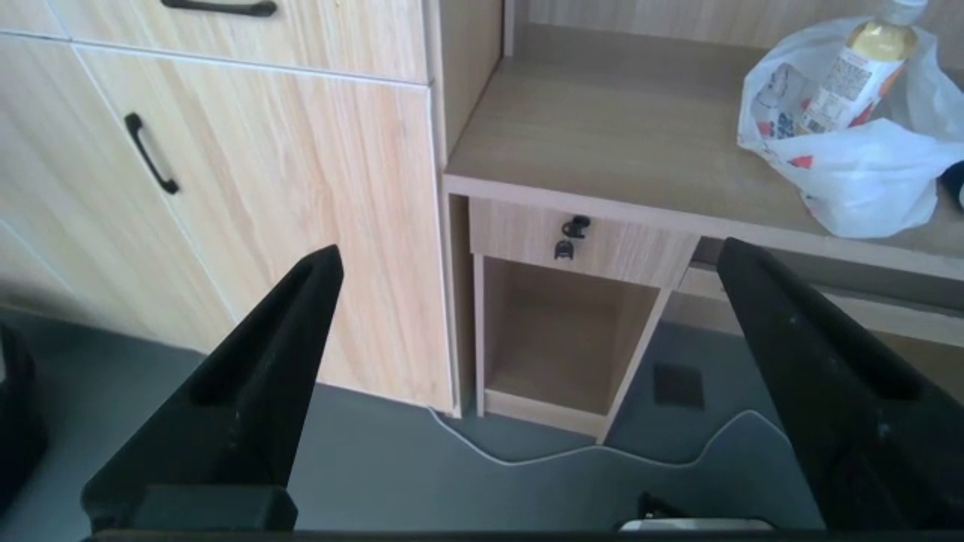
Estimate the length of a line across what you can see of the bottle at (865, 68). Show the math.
True size ≈ 6.3 cm
Opposite edges: (840, 52), (890, 85)
Size in pixels = sqrt((890 - 840)^2 + (85 - 52)^2) = 60 px
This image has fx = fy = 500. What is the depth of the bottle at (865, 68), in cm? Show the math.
Depth = focal length * true size / size in pixels = 500 * 6.3 / 60 = 52.5 cm
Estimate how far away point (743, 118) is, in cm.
57.1
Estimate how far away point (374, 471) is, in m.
0.933
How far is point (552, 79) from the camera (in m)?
0.680
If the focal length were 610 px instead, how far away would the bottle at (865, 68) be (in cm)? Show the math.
Depth = focal length * true size / size in pixels = 610 * 6.3 / 60 = 64.0 cm
